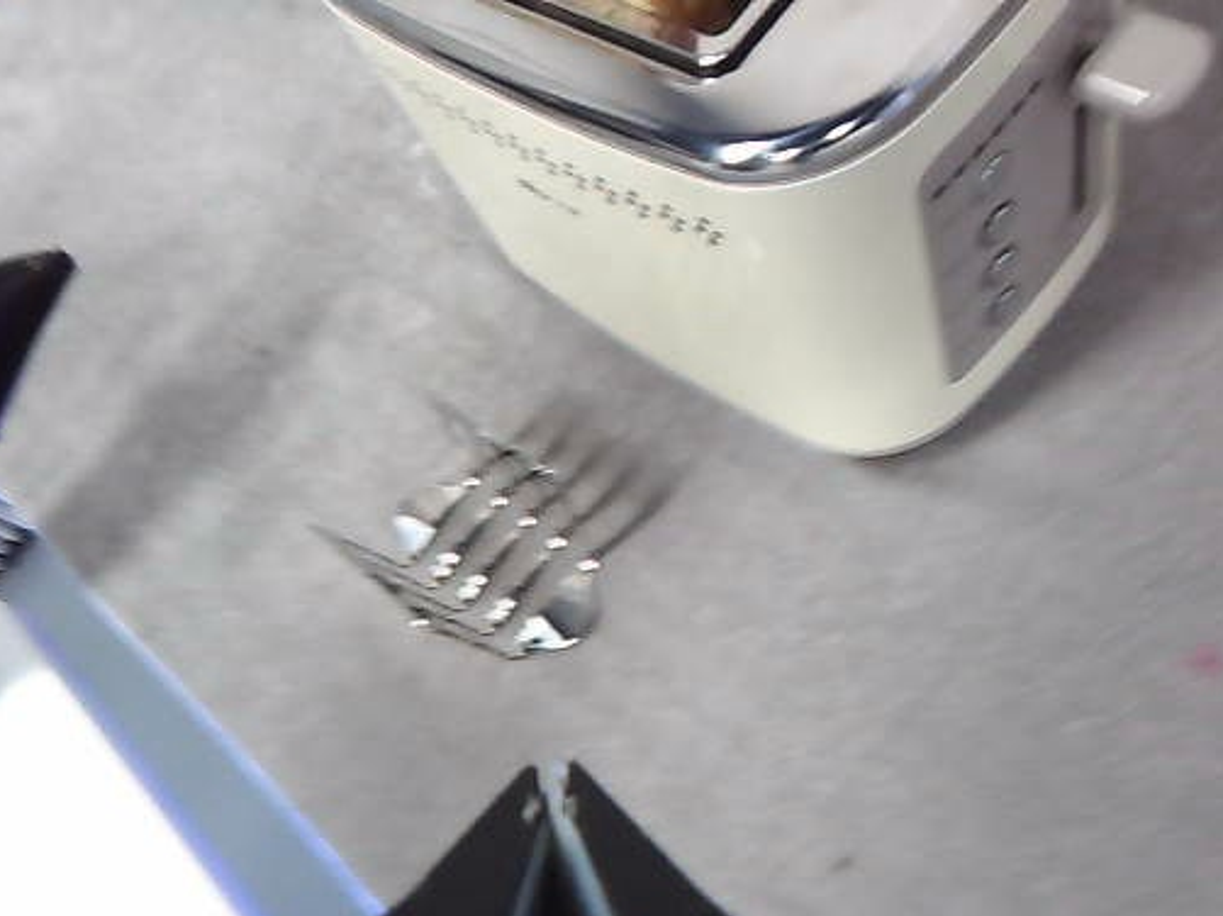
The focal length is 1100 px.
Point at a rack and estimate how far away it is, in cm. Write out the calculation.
Pixel: (498, 549)
Edges: (428, 629), (547, 419)
Size in pixels = √((547 - 428)² + (629 - 419)²) = 241 px
Real size ≈ 10.9 cm
Distance from the camera = focal length × real size / size in pixels = 1100 × 10.9 / 241 = 49.8 cm
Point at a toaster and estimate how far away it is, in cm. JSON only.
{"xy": [778, 198], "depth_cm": 28.2}
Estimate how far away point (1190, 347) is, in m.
0.395
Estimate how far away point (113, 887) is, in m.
0.502
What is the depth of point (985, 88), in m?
0.279
